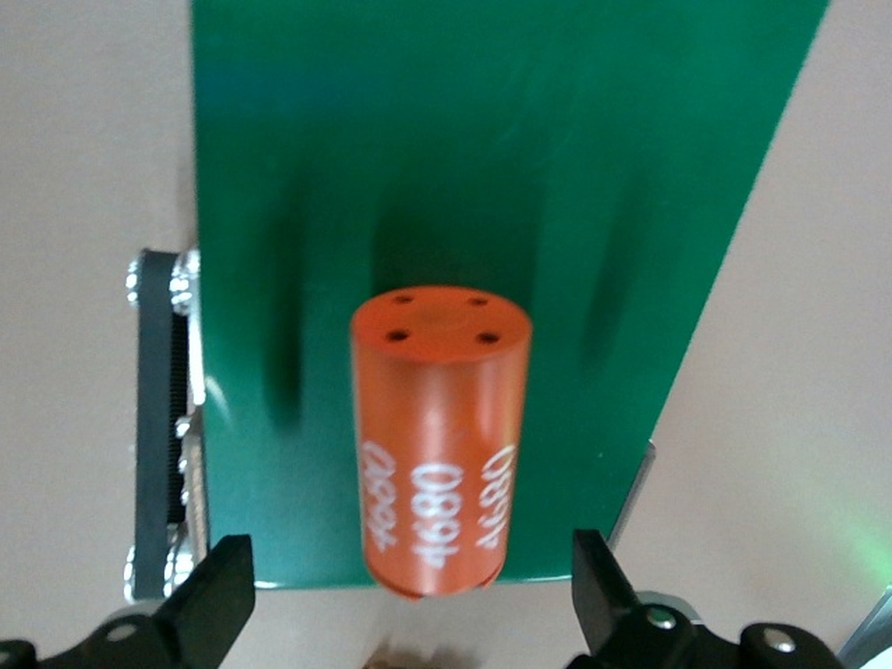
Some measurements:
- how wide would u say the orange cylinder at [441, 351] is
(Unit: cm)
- 4.0 centimetres.
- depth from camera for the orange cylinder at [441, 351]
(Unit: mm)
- 117 millimetres.
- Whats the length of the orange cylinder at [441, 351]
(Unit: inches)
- 3.2 inches.
